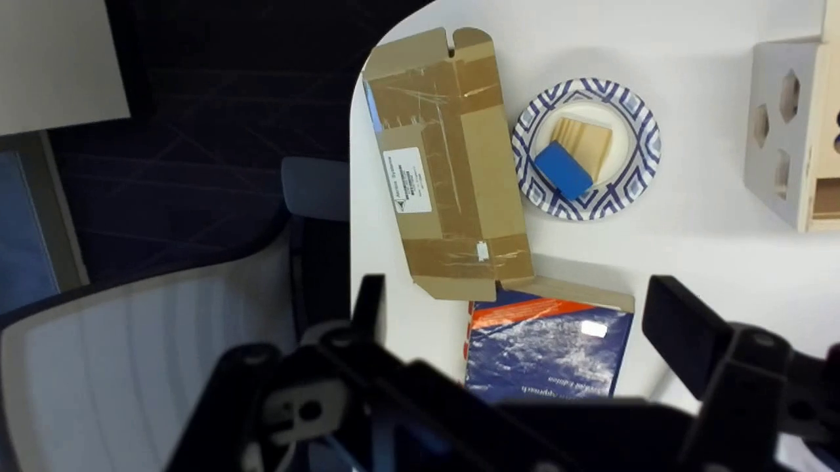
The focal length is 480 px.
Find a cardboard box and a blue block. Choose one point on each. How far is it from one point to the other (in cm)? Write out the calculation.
Cardboard box: pixel (453, 170), depth ≈ 52.0 cm
Blue block: pixel (564, 170), depth ≈ 52.0 cm
Difference in the image plane ≈ 12.0 cm
Depth difference = 52.0 - 52.0 = 0.0 cm
Total distance = √(difference in the image plane² + depth difference²) = √(12.0² + 0.0²) = 12.0 cm
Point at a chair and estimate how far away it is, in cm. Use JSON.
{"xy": [150, 341], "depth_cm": 64.7}
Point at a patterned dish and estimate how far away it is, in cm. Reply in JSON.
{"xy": [646, 141], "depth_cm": 49.0}
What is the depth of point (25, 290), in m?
1.956
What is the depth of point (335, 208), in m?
0.779
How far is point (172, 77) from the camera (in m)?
1.493
